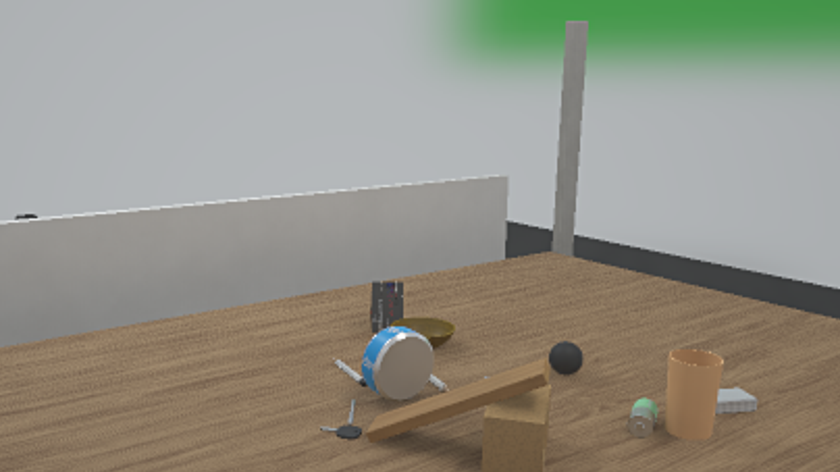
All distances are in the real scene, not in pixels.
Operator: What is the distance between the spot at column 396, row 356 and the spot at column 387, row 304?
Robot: Around 10 inches.
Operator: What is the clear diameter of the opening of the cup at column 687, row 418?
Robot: Around 2 inches.
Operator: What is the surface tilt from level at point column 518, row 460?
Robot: Around 90 degrees.
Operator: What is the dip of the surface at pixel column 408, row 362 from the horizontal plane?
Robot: Around 90 degrees.
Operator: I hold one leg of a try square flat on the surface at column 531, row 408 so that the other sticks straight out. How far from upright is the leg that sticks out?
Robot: Around 0 degrees.
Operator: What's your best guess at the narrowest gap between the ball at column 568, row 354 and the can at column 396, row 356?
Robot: Around 7 inches.
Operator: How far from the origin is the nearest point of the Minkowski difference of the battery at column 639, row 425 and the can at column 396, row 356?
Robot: Around 9 inches.
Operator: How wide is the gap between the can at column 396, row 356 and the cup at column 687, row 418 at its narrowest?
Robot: Around 10 inches.
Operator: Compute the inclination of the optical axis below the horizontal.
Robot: Around 11 degrees.
